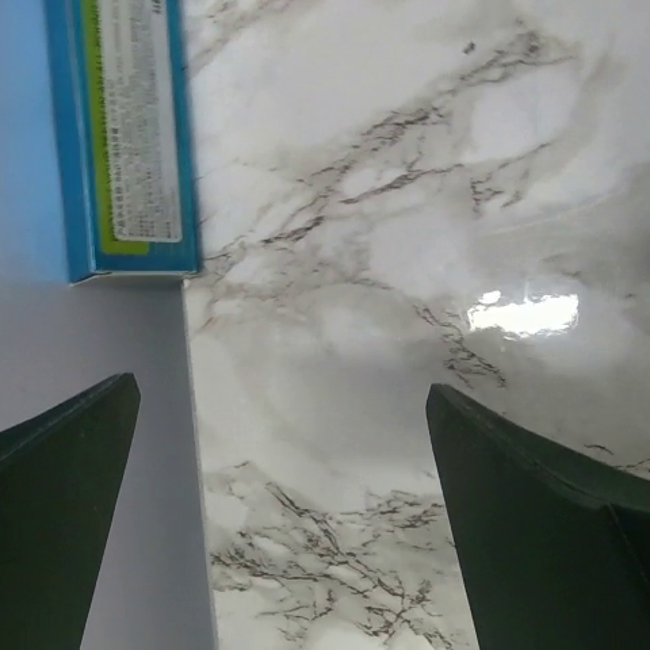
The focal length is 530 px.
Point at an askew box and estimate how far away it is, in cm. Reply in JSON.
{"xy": [121, 102], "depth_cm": 22.7}
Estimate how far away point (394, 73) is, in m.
0.199
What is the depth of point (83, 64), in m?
0.218
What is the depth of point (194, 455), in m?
0.271
